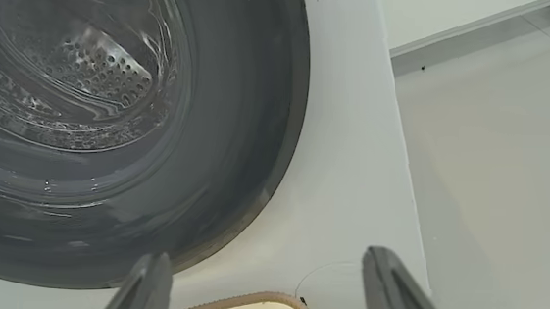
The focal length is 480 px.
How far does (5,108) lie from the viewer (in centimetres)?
48.8

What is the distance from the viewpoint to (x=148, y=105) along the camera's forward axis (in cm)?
48.2

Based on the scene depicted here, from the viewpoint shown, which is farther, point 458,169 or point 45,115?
point 458,169

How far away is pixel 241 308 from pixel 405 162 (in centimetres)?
25.0

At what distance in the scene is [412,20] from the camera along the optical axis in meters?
1.078

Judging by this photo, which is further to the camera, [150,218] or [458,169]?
[458,169]

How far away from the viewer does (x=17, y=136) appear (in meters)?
0.500

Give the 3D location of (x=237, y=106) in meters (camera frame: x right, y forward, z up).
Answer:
(-0.031, 0.412, 0.039)

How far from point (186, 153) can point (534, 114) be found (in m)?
0.704

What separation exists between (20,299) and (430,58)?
0.996 meters

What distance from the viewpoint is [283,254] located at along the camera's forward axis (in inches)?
21.52

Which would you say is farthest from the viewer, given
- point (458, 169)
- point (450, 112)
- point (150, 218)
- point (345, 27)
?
point (450, 112)

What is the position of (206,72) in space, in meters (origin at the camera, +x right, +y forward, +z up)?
(-0.058, 0.415, 0.068)

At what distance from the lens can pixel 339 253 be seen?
0.551 meters

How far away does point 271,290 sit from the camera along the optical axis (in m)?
0.580

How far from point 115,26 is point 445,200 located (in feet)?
1.877

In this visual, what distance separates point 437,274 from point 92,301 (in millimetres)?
457

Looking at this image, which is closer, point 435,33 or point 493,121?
point 493,121

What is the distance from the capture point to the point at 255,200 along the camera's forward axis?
449 mm

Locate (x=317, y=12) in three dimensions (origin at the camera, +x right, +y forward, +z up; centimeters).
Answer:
(3.3, 40.2, 11.2)

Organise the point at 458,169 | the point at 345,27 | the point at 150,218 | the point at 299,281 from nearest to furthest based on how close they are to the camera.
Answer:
the point at 345,27 → the point at 150,218 → the point at 299,281 → the point at 458,169

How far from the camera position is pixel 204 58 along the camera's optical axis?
1.335 feet

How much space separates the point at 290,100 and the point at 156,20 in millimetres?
138
